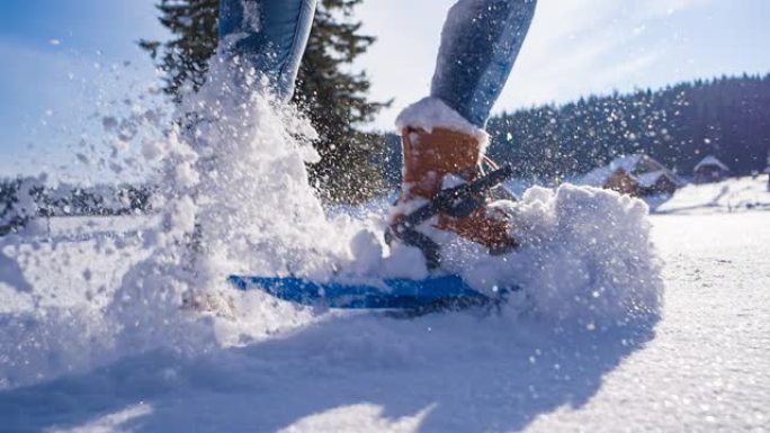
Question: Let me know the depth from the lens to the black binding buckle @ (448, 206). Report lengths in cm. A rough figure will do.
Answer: 101

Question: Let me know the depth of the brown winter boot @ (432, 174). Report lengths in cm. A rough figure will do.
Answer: 105

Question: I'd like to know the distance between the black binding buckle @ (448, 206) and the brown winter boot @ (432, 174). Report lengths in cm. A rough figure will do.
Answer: 6

